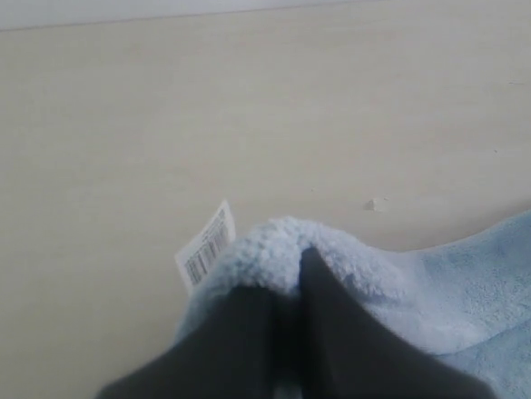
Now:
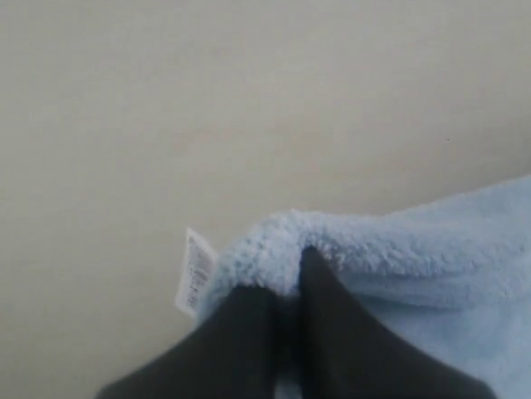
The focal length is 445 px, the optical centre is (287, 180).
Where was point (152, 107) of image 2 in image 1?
[70, 148]
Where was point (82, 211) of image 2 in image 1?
out of view
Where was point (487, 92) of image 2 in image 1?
[334, 165]
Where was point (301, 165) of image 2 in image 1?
[199, 201]
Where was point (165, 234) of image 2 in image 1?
[69, 248]
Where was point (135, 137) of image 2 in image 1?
[50, 170]
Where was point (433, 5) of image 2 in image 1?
[301, 109]
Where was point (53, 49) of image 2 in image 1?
out of view
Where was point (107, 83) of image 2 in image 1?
[28, 125]
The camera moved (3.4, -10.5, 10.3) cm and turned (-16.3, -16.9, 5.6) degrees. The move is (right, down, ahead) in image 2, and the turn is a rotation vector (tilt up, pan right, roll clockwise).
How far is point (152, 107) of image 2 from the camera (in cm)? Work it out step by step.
In image 1: (70, 148)
Lens distortion: small
With the camera's turn undone = (70, 148) rotated by (16.3, 16.9, -5.6) degrees = (201, 38)
Shift in y = 38 − 107 = -69 px
Pixels from centre = 38 − 180 = -142 px
Depth = (focal length × move down − pixels from centre × move ahead) / shift = (445 × (-10.5) − (-142) × 10.3) / (-69) = (-4672.5 − (-1462.6)) / (-69) = -3209.9 / (-69) = 46.5 cm
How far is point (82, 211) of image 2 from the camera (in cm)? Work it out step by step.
In image 1: out of view, so can't triangulate
Depth by eye ≈ 44.3 cm
